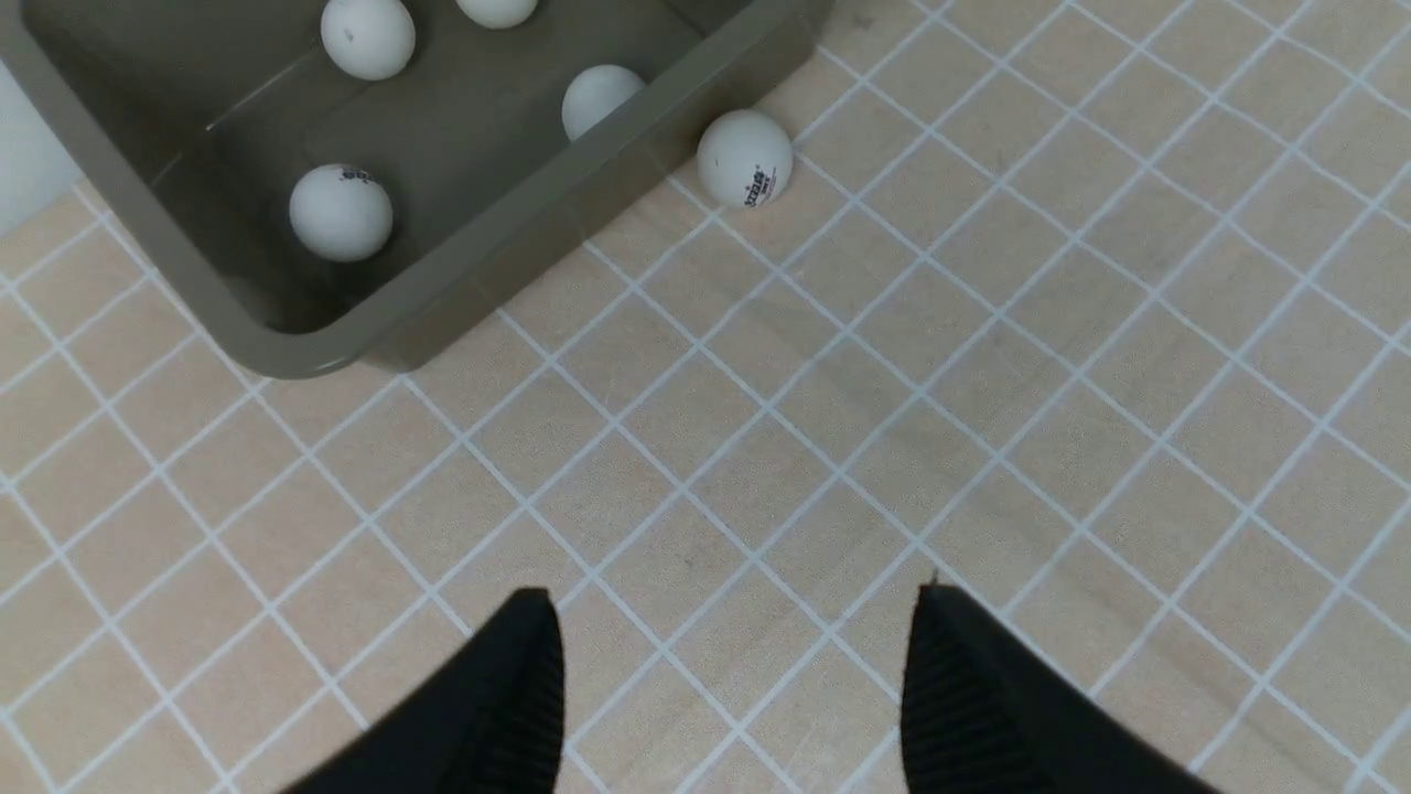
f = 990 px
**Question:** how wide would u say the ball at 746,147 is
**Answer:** roughly 3.9 centimetres

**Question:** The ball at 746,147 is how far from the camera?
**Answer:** roughly 40.1 centimetres

